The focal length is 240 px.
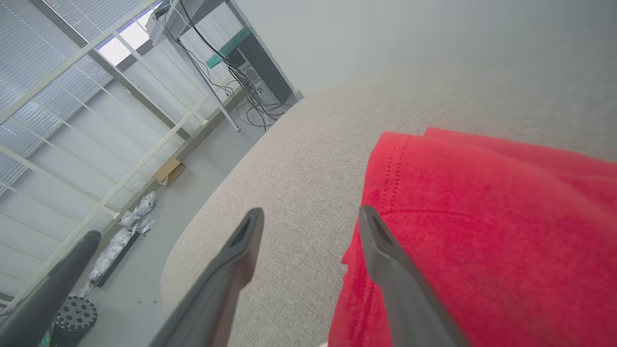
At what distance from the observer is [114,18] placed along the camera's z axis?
1803 mm

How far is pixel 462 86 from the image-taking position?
0.25 metres

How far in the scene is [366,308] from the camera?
0.387 feet

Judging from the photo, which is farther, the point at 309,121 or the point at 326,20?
the point at 326,20

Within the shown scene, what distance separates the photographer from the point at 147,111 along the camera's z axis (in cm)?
213.3

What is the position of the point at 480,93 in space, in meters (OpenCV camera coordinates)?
(0.168, -0.097, 0.227)

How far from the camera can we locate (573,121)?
155mm

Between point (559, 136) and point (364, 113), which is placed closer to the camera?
point (559, 136)

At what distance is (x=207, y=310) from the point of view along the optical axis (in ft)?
0.21

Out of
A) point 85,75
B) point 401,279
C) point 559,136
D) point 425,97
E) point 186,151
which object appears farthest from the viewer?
point 186,151

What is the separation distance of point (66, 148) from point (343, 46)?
2.44 meters

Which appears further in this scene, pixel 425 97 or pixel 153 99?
pixel 153 99

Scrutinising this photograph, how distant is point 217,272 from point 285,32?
33.82 inches

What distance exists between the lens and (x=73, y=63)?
1735mm

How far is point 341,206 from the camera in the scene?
230 mm

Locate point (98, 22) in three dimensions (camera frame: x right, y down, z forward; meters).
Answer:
(-1.630, -1.325, 1.748)

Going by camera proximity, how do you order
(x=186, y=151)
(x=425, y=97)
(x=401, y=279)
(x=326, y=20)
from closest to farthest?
(x=401, y=279) → (x=425, y=97) → (x=326, y=20) → (x=186, y=151)

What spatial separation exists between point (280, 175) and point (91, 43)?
96.75 inches

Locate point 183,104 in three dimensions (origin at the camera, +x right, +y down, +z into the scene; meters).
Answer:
(-1.200, -0.845, 2.262)

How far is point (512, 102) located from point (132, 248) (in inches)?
88.28

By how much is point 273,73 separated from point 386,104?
1383mm

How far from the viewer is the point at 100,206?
2.12m

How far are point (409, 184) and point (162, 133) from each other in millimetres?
2635
